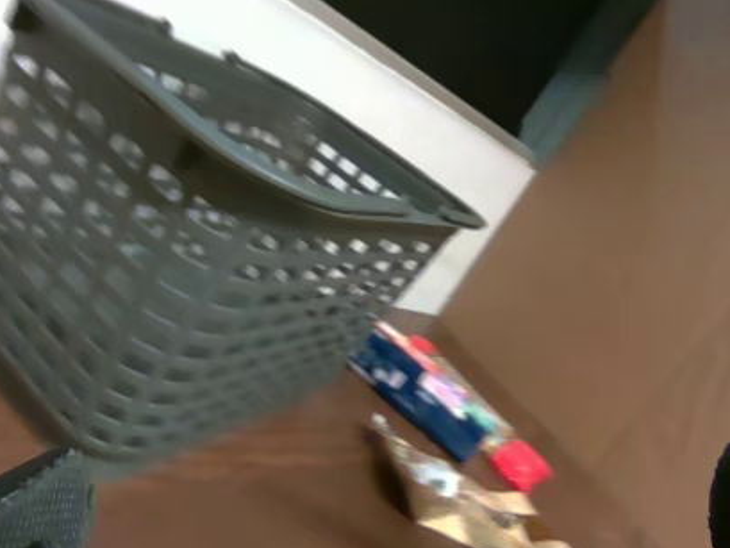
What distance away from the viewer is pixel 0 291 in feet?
1.34

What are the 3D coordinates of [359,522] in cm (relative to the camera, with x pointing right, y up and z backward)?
(-0.5, -23.2, -53.9)

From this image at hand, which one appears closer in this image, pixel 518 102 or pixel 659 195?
pixel 659 195

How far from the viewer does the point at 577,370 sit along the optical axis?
1006 millimetres

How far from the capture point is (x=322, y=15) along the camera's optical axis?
2.272 ft

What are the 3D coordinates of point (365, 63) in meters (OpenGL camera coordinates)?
(0.000, 0.276, -0.762)

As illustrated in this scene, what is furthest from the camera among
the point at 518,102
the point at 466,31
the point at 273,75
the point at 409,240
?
the point at 518,102

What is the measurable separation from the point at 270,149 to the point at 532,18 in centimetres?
54.6

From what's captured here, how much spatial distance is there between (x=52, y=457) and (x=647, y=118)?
1093 millimetres

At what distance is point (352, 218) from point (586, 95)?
2.938 ft

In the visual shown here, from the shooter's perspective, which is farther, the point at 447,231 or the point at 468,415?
the point at 468,415

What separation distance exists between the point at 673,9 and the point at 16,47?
3.393ft

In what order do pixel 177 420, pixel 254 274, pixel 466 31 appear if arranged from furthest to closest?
pixel 466 31, pixel 177 420, pixel 254 274

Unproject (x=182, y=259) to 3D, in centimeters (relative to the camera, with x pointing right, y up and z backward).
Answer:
(-10.3, 0.8, -33.0)

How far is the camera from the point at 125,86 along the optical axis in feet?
1.05

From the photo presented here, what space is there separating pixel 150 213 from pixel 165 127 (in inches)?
2.14

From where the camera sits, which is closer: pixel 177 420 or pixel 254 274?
pixel 254 274

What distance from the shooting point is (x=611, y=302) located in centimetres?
98.6

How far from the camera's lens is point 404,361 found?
0.77m

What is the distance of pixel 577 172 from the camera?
1066 millimetres

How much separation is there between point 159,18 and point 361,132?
0.27 m

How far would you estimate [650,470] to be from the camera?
905mm

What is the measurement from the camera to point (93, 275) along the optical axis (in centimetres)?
36.4
